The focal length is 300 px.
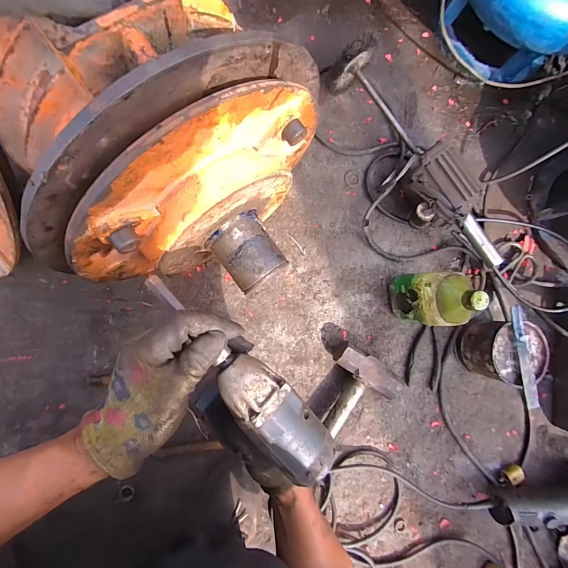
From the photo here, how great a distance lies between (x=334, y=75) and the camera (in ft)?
1.90

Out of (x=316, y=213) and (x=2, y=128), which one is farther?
(x=316, y=213)

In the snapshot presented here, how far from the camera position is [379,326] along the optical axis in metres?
0.63

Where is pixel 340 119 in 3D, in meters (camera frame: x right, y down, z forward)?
(0.122, -0.357, 0.650)

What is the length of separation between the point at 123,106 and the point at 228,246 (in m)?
0.18

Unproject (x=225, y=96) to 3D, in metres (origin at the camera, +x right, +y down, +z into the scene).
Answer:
(-0.047, -0.148, 0.238)

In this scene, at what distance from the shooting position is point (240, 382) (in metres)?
0.26

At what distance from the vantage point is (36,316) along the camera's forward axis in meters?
0.53

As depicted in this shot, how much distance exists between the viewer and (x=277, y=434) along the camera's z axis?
25.9 centimetres

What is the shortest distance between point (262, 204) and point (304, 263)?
234mm

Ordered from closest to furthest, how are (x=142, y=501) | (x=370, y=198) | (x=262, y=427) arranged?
1. (x=262, y=427)
2. (x=142, y=501)
3. (x=370, y=198)

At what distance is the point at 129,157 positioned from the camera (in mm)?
228

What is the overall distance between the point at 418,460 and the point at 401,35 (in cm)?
93.4

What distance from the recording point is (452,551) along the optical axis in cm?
58.5

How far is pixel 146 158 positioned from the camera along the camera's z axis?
9.25 inches

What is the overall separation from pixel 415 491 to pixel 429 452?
3.03 inches

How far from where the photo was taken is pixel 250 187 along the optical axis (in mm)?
318

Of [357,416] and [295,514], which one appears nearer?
[295,514]

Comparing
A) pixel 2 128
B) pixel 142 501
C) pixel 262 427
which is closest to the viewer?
pixel 262 427

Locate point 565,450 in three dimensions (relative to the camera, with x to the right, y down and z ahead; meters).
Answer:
(0.592, 0.351, 0.632)

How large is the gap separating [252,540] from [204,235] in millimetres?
516

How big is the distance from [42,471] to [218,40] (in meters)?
0.35

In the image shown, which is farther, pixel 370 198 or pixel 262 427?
pixel 370 198
